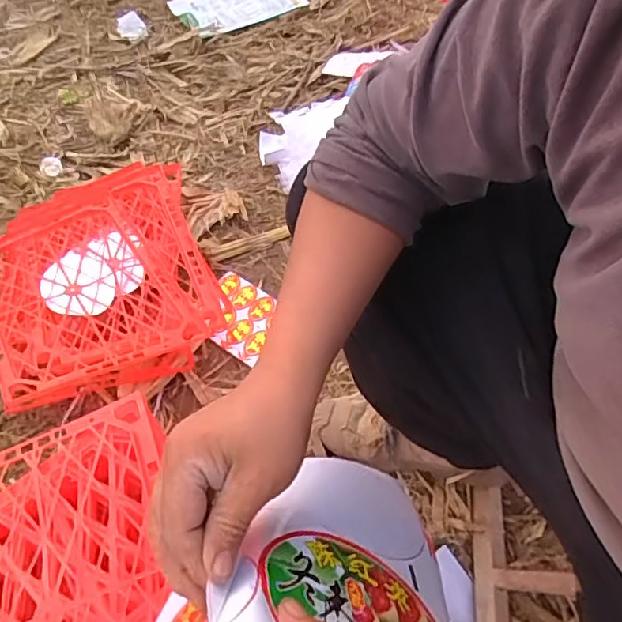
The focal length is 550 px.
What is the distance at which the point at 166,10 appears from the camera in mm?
1544

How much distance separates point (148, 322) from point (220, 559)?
0.576 metres

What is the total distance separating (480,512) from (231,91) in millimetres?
1090

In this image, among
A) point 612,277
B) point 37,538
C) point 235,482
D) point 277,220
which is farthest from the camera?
point 277,220

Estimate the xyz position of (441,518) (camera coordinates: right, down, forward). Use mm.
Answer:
(177, 281, 810)

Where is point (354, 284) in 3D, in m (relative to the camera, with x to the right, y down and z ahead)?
(0.031, -0.020, 0.402)

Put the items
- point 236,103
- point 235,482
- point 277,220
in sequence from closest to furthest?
point 235,482, point 277,220, point 236,103

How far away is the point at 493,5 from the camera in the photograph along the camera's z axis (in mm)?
292

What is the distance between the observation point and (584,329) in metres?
0.314

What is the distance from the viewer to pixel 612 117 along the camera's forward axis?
9.90 inches

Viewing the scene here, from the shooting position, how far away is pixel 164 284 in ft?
2.937

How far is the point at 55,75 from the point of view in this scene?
1364 mm

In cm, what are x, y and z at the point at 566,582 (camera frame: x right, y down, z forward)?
(29.3, 31.1, 70.1)

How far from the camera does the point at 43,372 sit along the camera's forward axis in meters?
0.761

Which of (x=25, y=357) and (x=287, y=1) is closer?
(x=25, y=357)

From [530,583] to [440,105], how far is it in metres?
0.619

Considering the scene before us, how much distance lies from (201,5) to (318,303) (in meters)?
1.514

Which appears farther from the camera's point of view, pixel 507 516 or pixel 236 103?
pixel 236 103

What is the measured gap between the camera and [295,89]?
1.347 m

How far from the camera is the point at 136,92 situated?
53.13 inches

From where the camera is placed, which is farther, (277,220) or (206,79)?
(206,79)

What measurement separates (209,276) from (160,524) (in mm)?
618

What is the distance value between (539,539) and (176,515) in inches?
24.69
